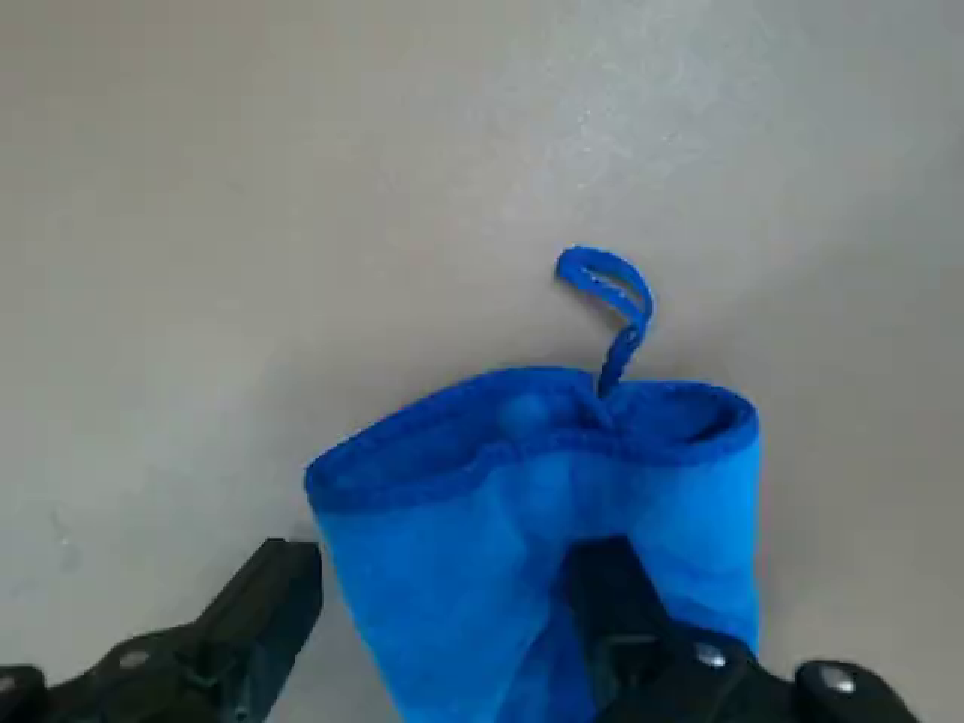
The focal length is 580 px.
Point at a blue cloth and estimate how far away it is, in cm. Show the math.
Position in the image: (454, 508)
Edges: (343, 588), (752, 408)
Size in the image = √((752 - 343)² + (588 - 408)²) = 447 px
Real size ≈ 10.2 cm
Distance from the camera = focal length × real size / size in the image = 580 × 10.2 / 447 = 13.2 cm
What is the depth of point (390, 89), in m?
0.153
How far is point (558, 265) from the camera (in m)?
0.156
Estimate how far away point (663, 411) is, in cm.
14.5
